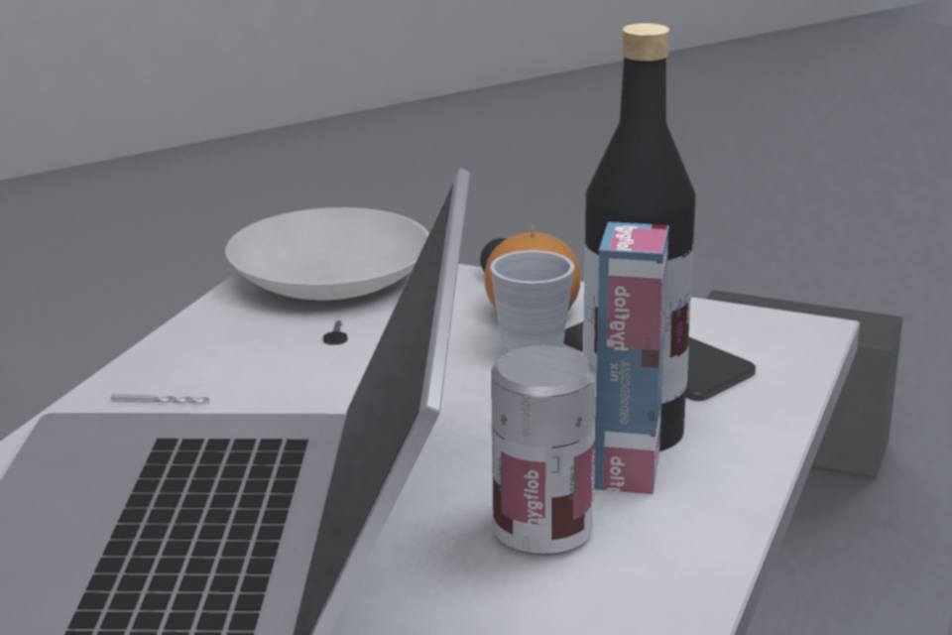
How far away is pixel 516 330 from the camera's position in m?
1.167

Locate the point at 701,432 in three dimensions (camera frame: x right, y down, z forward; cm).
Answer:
(16.7, 8.5, 109.2)

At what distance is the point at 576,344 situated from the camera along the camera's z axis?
1.217m

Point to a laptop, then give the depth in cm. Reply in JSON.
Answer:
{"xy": [226, 493], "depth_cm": 100.2}

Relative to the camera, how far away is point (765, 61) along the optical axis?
4.845 meters

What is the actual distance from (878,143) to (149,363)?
10.494ft

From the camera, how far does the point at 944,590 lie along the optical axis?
2167 mm

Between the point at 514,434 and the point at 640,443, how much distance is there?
0.400ft

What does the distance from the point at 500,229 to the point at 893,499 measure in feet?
4.502

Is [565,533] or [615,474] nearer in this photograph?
[565,533]

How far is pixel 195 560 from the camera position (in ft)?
3.045

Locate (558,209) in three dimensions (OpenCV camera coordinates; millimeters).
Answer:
(204, -265, 3625)

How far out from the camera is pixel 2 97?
381.8 centimetres

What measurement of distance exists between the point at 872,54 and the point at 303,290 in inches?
157.79

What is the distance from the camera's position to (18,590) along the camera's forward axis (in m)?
0.903

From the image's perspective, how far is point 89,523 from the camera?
0.971 m

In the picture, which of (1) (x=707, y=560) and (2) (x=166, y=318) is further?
(2) (x=166, y=318)

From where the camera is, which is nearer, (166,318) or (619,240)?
(619,240)
